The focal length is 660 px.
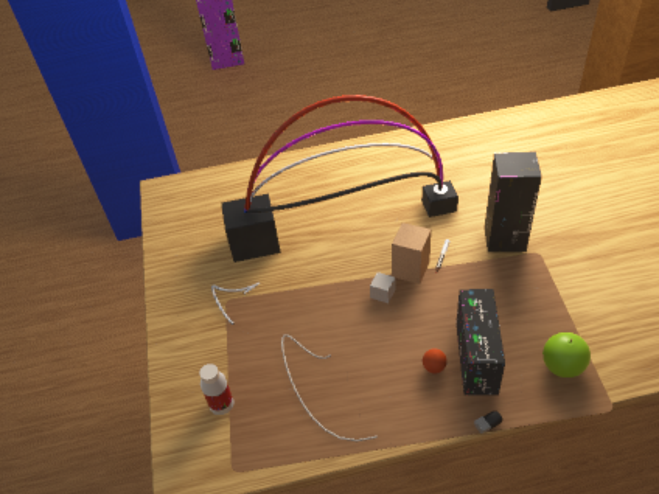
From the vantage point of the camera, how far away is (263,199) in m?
1.363

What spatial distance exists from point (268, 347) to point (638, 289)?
70.6 centimetres

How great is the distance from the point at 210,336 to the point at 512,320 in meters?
0.565

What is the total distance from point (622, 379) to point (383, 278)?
456 mm

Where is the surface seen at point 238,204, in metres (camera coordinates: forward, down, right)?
(1.359, -0.086, -0.185)

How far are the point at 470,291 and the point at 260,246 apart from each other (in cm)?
44.7

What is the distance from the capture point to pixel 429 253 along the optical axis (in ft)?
4.309

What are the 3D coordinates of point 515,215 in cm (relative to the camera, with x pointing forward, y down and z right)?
(126.3, -6.0, 35.4)

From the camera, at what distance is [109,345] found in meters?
2.220

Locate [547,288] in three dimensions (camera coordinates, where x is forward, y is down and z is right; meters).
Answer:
(1.265, 0.079, 0.419)

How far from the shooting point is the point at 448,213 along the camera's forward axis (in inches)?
56.18

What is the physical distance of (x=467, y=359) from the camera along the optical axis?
1061mm

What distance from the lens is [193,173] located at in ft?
5.236

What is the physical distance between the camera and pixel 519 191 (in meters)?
1.221

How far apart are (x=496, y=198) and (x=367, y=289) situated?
301mm

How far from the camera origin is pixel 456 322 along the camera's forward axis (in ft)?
4.004

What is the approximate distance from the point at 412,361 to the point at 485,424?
0.177 m

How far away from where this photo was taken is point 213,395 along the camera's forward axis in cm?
108.3
